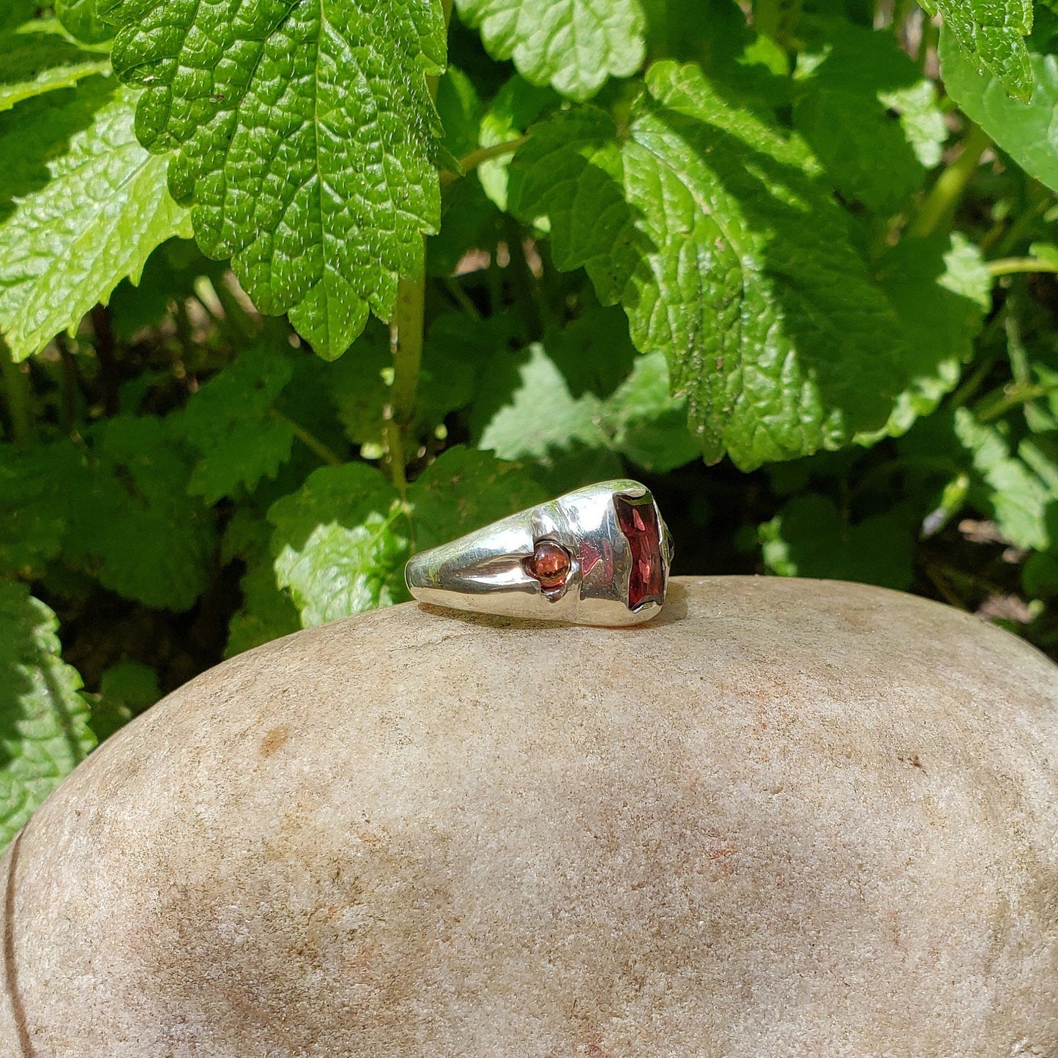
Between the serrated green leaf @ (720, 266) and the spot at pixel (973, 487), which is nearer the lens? The serrated green leaf @ (720, 266).
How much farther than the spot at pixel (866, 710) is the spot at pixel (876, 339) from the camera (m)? 0.021m.
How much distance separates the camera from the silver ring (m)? 0.140m.
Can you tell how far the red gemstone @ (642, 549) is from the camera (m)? 0.143m.
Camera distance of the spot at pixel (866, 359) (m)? 0.158m.
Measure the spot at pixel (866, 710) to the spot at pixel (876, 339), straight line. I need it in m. 0.041m.
